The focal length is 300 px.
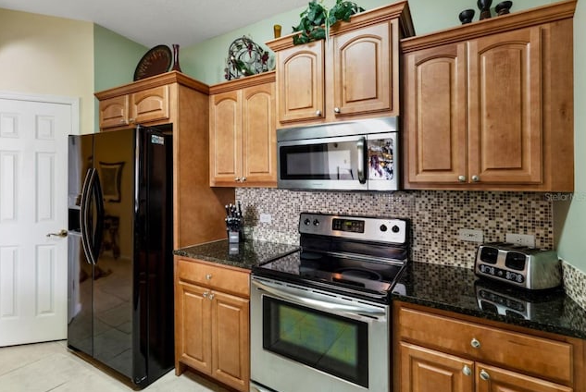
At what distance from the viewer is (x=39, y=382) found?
2.08m

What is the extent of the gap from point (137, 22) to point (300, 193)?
2.11 meters

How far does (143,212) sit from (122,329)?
846 millimetres

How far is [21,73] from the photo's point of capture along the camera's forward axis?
248cm

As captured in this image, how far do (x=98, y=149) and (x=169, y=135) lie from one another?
0.50 meters

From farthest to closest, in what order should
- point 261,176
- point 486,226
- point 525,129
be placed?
point 261,176 → point 486,226 → point 525,129

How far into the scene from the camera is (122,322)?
6.78 ft

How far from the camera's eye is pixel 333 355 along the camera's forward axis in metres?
1.49

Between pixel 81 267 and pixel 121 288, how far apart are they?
0.47 m

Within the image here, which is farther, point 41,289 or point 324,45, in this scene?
point 41,289

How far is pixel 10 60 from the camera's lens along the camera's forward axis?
2448 millimetres

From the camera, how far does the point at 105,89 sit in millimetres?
2738

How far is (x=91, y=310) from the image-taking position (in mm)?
2212

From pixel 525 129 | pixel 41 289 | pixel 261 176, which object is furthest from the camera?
pixel 41 289

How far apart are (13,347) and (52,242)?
92cm

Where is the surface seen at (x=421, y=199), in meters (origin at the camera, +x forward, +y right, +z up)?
(1.88, 0.81, -0.02)

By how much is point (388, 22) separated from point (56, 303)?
133 inches

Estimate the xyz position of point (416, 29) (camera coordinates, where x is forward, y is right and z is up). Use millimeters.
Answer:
(1926, 797, 1081)

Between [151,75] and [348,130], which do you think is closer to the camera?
[348,130]

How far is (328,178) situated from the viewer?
180 centimetres

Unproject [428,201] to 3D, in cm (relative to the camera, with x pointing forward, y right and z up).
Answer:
(186, 85, -3)

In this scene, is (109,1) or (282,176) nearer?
(282,176)

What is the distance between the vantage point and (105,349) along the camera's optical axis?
2152 mm
